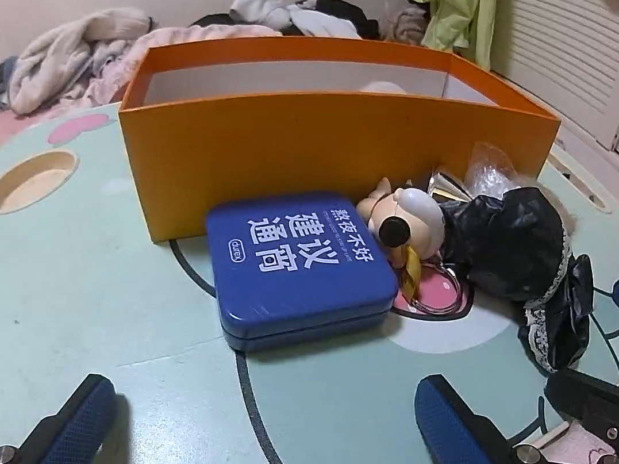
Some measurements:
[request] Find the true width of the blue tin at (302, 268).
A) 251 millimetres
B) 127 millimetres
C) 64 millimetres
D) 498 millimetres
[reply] C) 64 millimetres
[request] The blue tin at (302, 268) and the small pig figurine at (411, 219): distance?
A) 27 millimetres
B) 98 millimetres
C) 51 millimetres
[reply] C) 51 millimetres
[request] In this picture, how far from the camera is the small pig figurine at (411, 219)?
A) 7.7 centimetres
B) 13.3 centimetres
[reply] B) 13.3 centimetres
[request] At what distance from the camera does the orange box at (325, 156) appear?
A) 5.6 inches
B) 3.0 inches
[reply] A) 5.6 inches
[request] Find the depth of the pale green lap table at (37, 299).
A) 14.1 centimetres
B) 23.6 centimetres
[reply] A) 14.1 centimetres
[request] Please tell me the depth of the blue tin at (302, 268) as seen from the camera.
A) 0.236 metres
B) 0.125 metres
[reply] B) 0.125 metres
